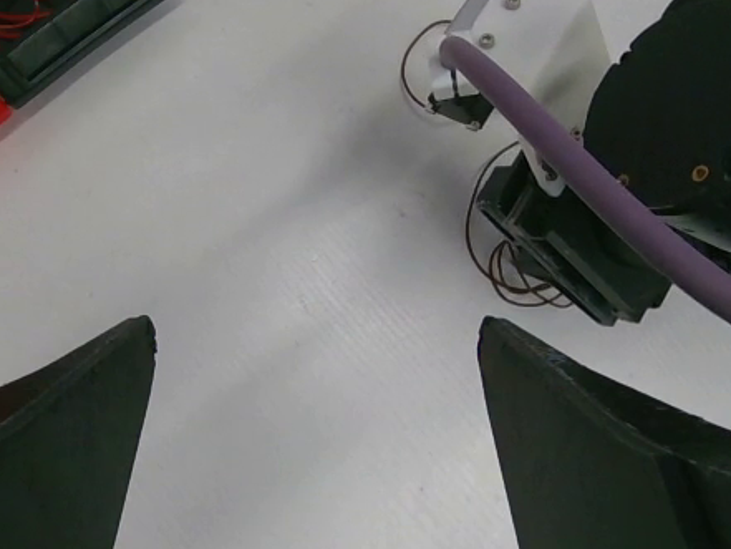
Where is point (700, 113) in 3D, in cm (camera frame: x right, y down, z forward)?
(8.2, -3.9, 16.3)

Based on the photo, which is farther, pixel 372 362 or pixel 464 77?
pixel 372 362

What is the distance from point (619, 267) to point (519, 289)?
0.11 m

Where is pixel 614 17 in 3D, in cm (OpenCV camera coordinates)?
(15.7, -16.2, 41.5)

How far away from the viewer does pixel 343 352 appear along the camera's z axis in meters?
0.37

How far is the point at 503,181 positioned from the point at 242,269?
161 mm

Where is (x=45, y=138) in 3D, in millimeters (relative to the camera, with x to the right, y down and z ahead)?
(-184, -78, 359)

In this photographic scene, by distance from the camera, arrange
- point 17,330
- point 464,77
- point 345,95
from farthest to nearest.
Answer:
point 345,95, point 17,330, point 464,77

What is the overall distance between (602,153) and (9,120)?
325 mm

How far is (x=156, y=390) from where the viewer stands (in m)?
0.36

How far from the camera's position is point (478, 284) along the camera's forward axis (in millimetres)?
389

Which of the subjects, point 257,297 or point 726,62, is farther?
point 257,297

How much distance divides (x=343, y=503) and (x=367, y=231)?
0.507 ft

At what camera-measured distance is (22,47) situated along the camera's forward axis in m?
0.32

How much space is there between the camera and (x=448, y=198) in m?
0.39

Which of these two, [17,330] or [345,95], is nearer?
[17,330]

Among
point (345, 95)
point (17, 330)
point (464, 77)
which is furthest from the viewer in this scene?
point (345, 95)

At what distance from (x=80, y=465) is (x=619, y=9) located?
42.5 cm

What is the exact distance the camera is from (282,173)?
377 mm

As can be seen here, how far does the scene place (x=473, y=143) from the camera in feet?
1.30

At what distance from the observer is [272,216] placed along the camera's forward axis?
1.228 feet

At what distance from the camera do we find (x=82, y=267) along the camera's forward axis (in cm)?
35.6

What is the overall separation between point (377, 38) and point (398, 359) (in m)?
0.19
